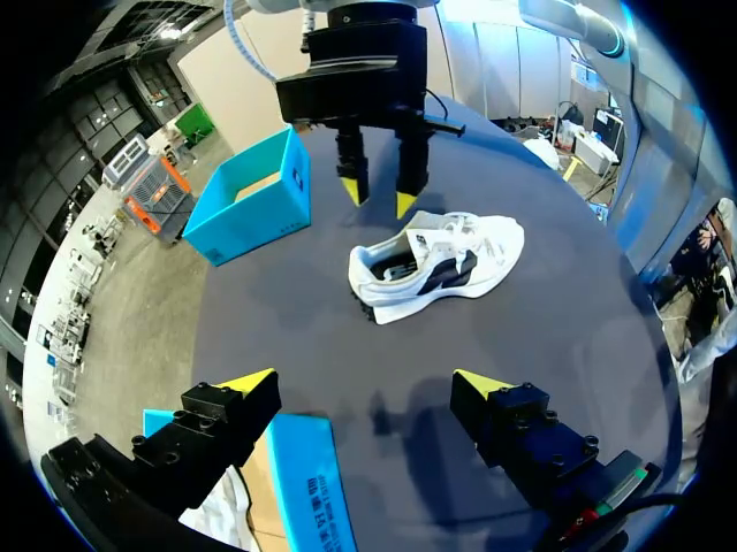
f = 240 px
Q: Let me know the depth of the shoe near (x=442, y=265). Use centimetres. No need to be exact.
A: about 30 centimetres
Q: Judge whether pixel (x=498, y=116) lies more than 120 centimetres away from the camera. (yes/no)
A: yes
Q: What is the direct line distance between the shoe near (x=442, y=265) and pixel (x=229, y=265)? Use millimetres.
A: about 523 millimetres
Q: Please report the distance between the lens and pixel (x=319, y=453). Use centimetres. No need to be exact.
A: about 24 centimetres
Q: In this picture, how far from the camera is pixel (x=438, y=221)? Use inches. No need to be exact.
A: about 13 inches
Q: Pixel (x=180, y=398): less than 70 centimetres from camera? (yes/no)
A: no
